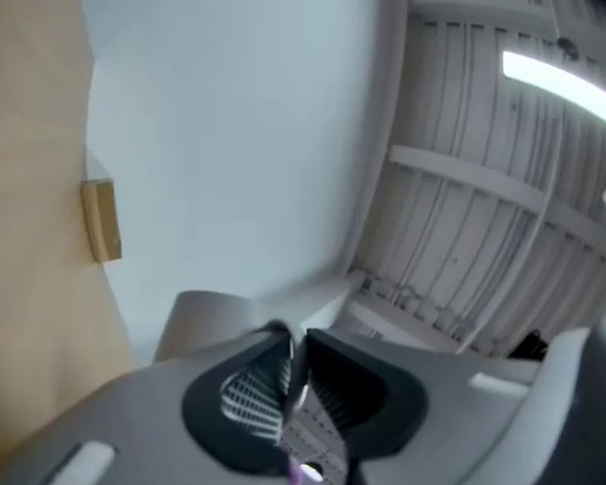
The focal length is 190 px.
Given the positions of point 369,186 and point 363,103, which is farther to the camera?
point 369,186

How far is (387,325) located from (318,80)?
82.37 inches

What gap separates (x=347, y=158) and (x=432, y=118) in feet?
3.36

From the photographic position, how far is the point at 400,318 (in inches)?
71.18

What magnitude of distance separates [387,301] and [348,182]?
4.694 ft

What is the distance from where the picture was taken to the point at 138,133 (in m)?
0.42

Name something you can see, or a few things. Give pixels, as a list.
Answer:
- mug [205,320]
- block [100,222]

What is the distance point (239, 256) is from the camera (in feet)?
3.16

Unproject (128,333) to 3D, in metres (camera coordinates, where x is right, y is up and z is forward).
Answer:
(-0.762, -0.415, 0.593)

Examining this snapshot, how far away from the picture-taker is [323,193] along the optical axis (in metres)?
1.28

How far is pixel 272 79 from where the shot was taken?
67.7cm

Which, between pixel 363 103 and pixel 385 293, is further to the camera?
pixel 385 293

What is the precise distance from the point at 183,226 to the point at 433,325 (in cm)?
237.5

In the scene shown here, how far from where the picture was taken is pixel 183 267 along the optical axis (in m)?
0.74

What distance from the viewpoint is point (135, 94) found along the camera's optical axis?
1.197 ft

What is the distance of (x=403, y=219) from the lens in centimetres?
179.4

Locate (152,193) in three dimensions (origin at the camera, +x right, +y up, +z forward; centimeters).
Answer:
(-53.0, 17.2, 53.7)

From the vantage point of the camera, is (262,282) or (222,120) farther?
(262,282)
